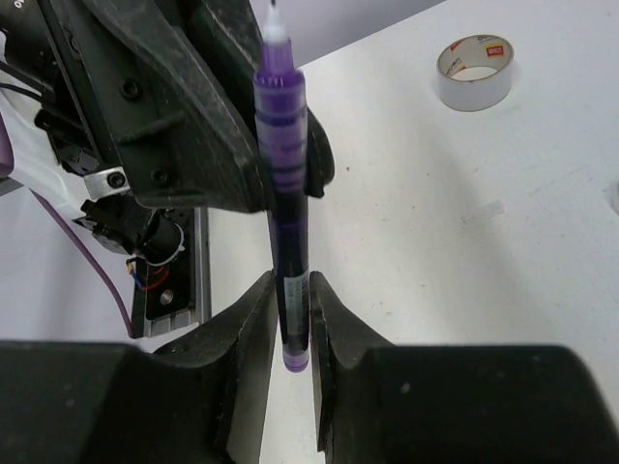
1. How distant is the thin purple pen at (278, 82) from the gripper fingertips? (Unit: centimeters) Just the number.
9.6
